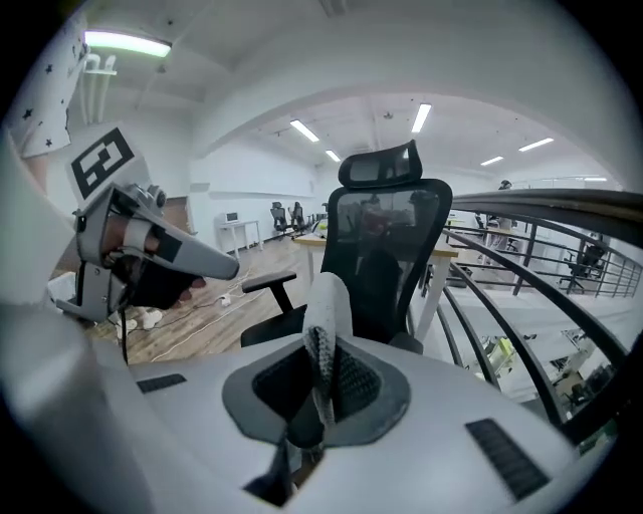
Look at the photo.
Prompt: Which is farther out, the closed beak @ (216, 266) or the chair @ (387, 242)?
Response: The chair.

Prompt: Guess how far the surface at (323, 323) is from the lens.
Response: 8.9 cm.

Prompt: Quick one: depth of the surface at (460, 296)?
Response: 119.1 cm.

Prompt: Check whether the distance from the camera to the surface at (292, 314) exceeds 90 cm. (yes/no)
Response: No.

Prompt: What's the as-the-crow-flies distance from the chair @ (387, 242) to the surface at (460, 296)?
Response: 143.6 cm.

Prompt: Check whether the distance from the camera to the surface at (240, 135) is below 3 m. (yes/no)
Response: Yes.

